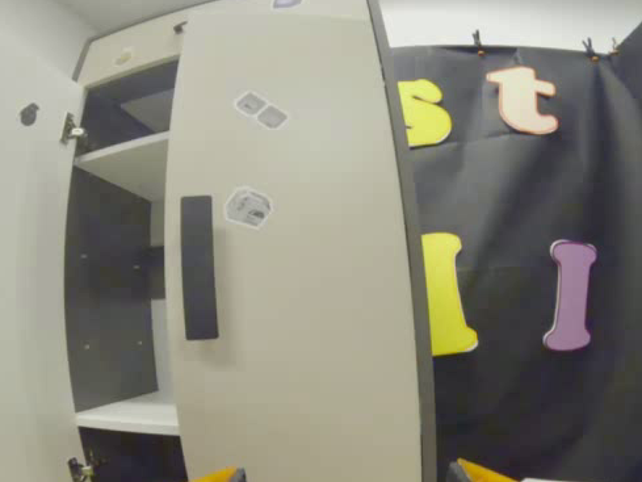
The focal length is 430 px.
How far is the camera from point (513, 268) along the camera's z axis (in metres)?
0.874

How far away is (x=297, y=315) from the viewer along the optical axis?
420mm

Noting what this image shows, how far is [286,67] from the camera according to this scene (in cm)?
48.1

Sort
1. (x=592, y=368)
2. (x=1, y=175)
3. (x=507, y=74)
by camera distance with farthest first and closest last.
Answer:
(x=507, y=74)
(x=592, y=368)
(x=1, y=175)

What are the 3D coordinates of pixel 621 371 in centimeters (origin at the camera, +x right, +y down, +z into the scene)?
(72.6, 32.1, 77.7)

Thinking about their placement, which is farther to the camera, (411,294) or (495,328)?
(495,328)

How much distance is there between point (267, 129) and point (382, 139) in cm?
13.3

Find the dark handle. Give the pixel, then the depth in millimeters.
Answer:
(198,267), 398 millimeters

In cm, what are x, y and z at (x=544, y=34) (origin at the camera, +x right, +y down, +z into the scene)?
(68.5, -78.4, 106.2)

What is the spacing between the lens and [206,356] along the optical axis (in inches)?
15.50

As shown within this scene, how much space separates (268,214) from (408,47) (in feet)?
3.184

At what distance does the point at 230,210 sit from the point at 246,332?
0.143 meters

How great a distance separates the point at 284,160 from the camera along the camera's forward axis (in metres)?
0.453

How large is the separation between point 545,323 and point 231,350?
0.753 m

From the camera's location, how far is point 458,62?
106.6cm

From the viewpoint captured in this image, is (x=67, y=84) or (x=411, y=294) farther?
(x=67, y=84)

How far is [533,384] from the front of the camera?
0.831 m

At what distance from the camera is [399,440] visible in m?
0.408
